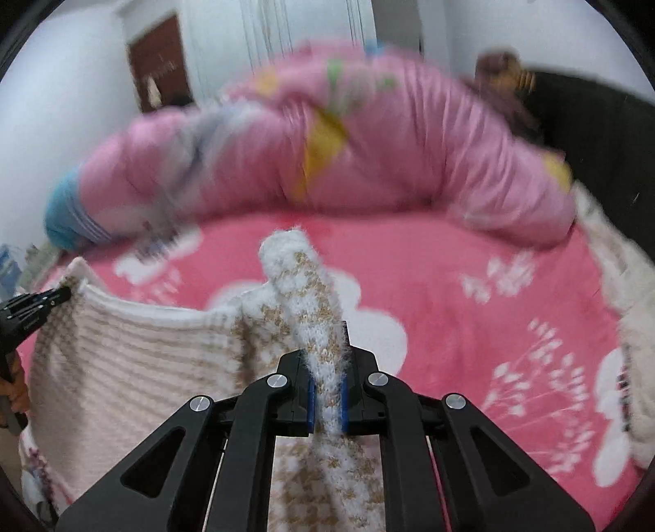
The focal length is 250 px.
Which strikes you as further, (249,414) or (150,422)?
(150,422)

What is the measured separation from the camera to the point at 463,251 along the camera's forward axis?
0.34 m

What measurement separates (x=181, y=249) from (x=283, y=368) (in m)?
0.46

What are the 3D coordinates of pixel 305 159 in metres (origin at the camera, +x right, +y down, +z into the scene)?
(-0.032, -0.178, 0.375)

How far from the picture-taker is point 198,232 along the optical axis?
475 mm

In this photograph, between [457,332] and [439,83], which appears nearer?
[457,332]

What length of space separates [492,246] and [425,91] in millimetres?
272

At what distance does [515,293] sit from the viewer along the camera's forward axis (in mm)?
262

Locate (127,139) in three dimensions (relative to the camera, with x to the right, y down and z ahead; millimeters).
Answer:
(-435, -289, 368)

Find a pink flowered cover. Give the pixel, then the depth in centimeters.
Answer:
(450,295), 27.9 centimeters

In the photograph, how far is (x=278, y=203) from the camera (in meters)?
0.48

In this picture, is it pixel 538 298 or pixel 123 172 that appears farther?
pixel 123 172

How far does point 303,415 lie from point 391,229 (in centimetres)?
37.0

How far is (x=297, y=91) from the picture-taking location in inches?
13.14

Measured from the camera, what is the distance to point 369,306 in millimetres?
289

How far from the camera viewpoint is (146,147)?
363mm

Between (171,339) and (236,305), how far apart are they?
59mm

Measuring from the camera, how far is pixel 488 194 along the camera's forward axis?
0.32 metres
